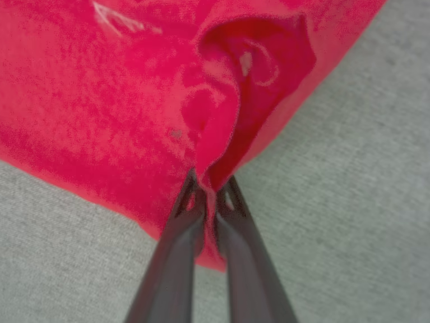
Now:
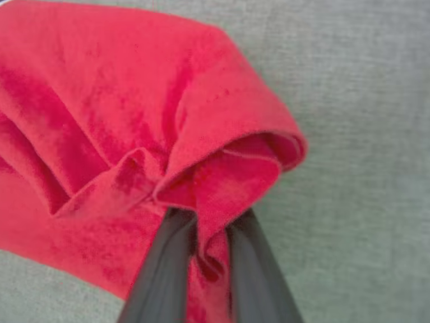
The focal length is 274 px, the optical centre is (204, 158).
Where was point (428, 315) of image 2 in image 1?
out of view
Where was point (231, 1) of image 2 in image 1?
[328, 116]
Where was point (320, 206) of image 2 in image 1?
[324, 322]
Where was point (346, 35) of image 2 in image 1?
[417, 197]
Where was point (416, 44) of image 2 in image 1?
out of view
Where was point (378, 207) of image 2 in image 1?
out of view
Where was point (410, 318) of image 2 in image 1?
out of view
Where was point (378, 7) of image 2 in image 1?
out of view
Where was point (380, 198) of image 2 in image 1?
out of view
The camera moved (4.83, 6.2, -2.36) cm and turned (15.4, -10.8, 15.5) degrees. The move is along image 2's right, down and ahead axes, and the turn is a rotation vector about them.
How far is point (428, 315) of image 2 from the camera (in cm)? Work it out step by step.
Same point in image 1: out of view, so can't triangulate
Depth: about 10.0 cm
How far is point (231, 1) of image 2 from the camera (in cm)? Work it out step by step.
Same point in image 1: (328, 116)
Lens distortion: small
With the camera's turn undone = (328, 116) rotated by (-15.4, 10.8, -15.5) degrees = (385, 147)
Parallax in x = 385 - 231 = 154 px
Pixels from centre = 385 - 204 = 181 px
Depth = (focal length * move right - pixels from centre * move ahead) / parallax = (274 * 4.83 - 181 * (-2.36)) / 154 = (1323.42 - (-427.16)) / 154 = 1750.58 / 154 = 11.4 cm
